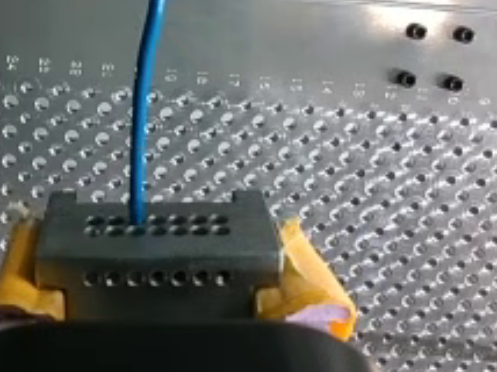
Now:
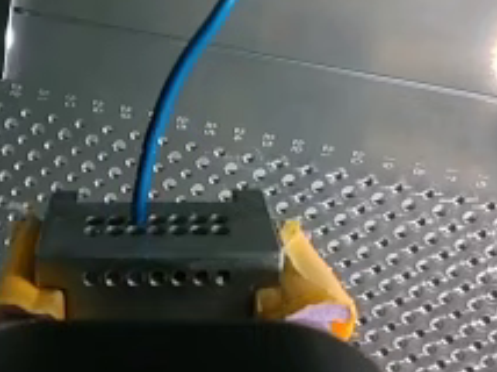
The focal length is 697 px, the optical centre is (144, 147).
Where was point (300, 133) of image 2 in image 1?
[77, 53]
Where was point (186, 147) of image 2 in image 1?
out of view
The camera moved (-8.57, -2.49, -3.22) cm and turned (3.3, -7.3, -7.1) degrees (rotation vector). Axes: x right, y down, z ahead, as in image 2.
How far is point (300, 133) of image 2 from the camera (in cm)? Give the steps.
Same point in image 1: (77, 53)
Lens distortion: small
Corrected for the turn = (77, 53) rotated by (-3.3, 7.3, 7.1) degrees = (175, 92)
Disparity in x = 175 - 300 = -125 px
Pixels from centre = 175 - 144 = 31 px
Depth = (focal length * move right - pixels from centre * move ahead) / disparity = (697 * (-8.57) - 31 * (-3.22)) / (-125) = (-5973.29 - (-99.82)) / (-125) = -5873.47 / (-125) = 47.0 cm
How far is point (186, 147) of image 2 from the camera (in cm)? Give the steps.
Same point in image 1: out of view, so can't triangulate
Depth by eye ~ 48.6 cm
